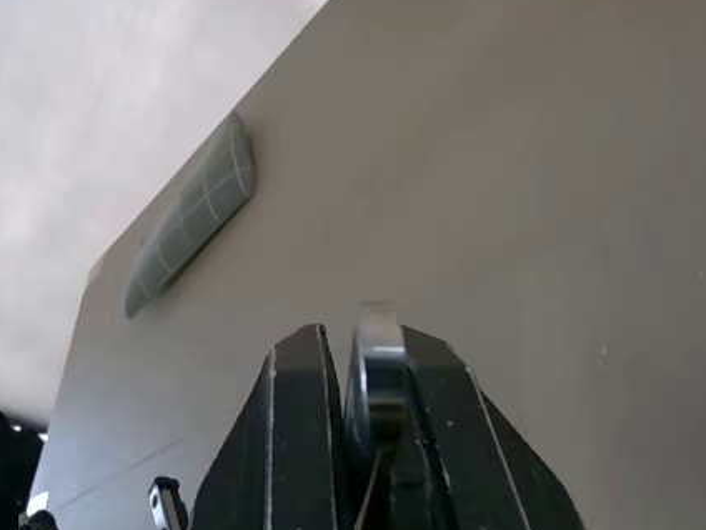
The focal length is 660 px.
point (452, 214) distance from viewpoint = 37.2 cm
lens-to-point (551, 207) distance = 31.6 cm
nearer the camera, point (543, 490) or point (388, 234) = point (543, 490)
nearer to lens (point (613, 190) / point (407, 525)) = point (407, 525)
